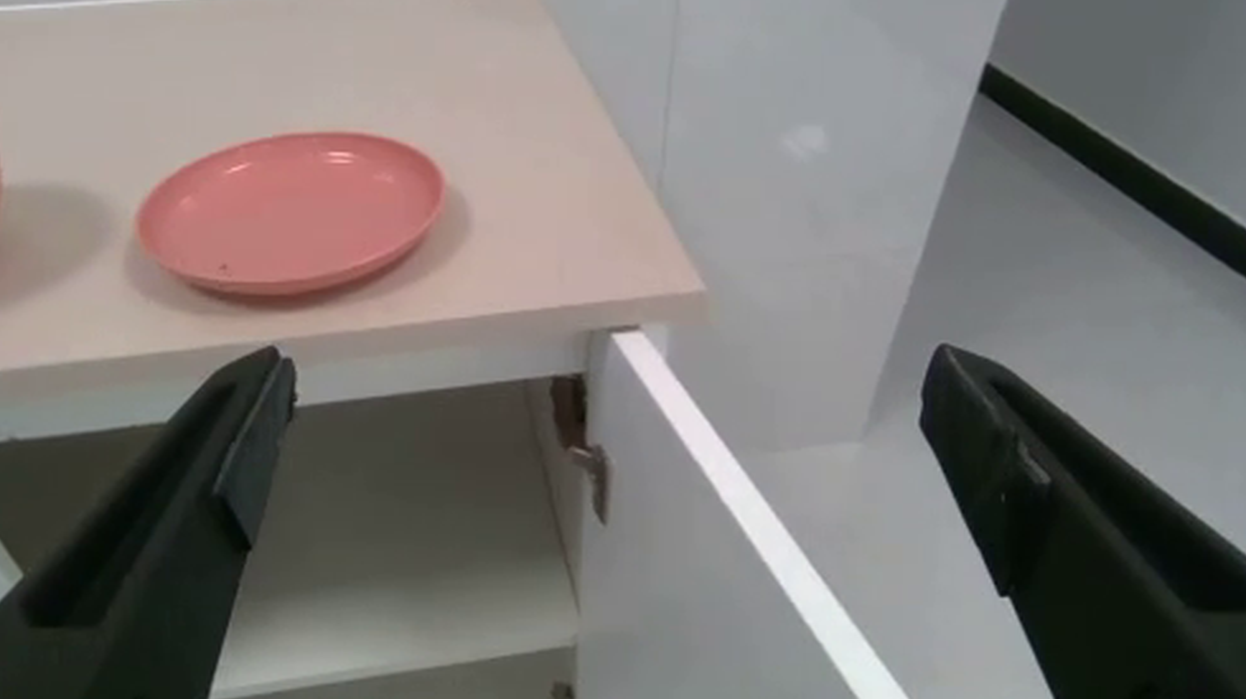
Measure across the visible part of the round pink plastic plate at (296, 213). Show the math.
Real size ≈ 16.6 cm
Opposite edges: (143, 244), (442, 184)
Size in pixels = √((442 - 143)² + (244 - 184)²) = 305 px
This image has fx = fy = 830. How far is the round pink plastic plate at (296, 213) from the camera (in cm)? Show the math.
Depth = focal length · real size / size in pixels = 830 · 16.6 / 305 = 45.2 cm
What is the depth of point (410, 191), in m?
0.496
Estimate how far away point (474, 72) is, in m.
0.655
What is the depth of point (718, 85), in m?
1.005
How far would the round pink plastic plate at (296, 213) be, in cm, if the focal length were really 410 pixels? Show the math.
Depth = focal length · real size / size in pixels = 410 · 16.6 / 305 = 22.3 cm
